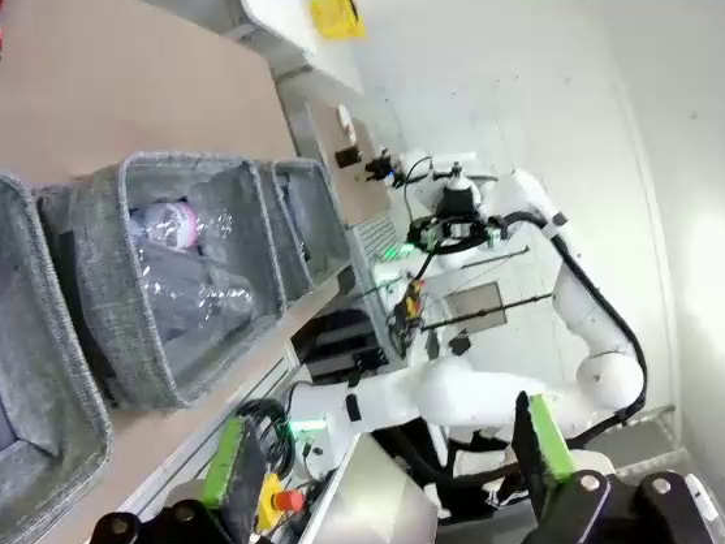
Query: Identify whichever of point [9, 410] and point [574, 197] lies farther from the camera.
Result: Point [574, 197]
Query: Say how far point [624, 104] is from point [574, 197].
Result: 2.7 feet
Query: Say whether point [624, 104] sits closer to the lens than point [264, 221] does.
Result: No
Query: Tell me the distance between the camera and point [644, 233].
Result: 10.1 feet
Query: Give me the range from the camera to point [676, 392].
Result: 10.5 feet
Query: How far do you reckon point [676, 392] is from point [424, 1]?
Result: 12.1 feet
Query: i need the depth for point [424, 1]
Result: 10.3 feet
